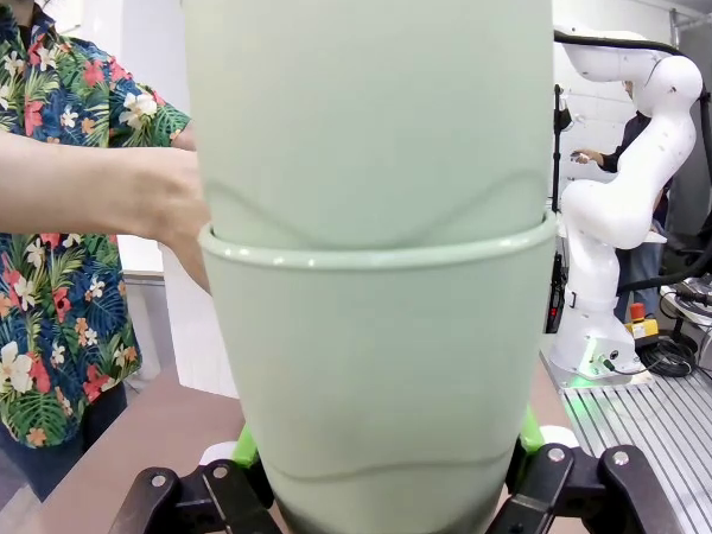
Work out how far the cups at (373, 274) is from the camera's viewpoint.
0.064 m
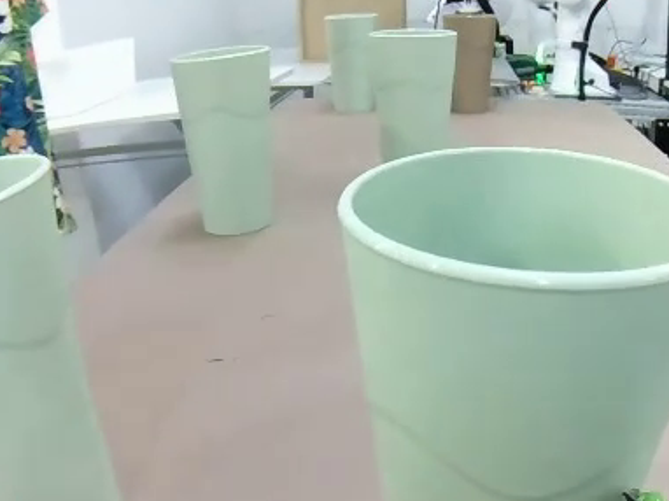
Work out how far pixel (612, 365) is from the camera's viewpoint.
0.108 m
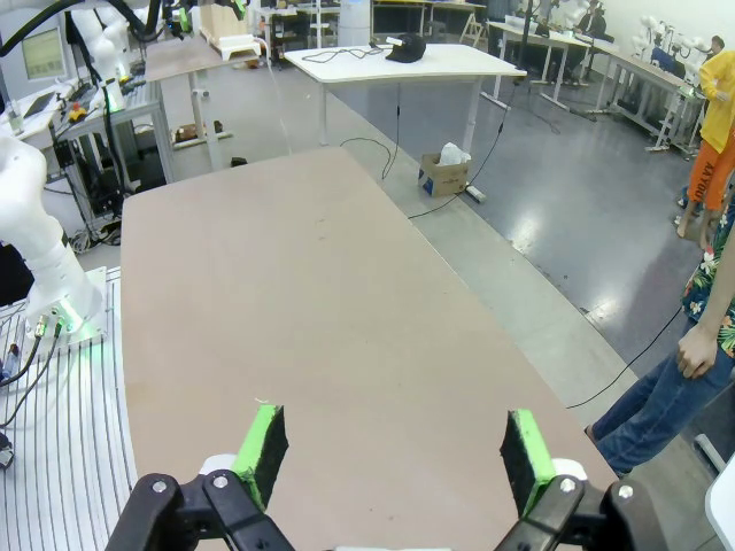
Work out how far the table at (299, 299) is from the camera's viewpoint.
0.697 m
